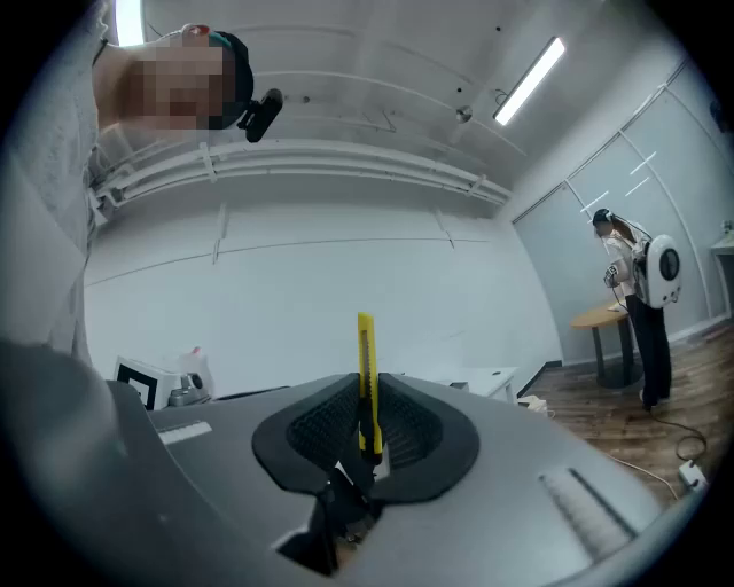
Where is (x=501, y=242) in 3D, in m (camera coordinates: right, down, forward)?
(2.222, -0.788, 2.442)

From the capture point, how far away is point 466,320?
1636mm

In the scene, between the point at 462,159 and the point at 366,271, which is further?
the point at 462,159

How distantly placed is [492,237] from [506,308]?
1.213 m

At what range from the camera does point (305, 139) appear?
1.103m

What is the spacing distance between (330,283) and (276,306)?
1.490 ft

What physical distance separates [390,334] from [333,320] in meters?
0.470

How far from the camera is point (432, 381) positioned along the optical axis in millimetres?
1319

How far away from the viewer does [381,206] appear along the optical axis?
1886 mm

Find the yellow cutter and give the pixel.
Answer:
(364, 368)

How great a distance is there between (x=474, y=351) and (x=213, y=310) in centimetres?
232.5

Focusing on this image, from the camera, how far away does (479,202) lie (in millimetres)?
2736

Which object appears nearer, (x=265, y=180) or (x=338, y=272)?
(x=338, y=272)

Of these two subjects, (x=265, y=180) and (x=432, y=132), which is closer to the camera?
(x=265, y=180)

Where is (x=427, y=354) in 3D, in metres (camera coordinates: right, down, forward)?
(0.498, 0.558, 1.390)

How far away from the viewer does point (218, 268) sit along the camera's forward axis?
3.804 feet

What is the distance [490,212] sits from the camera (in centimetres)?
262.8

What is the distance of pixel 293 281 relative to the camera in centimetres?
130.7
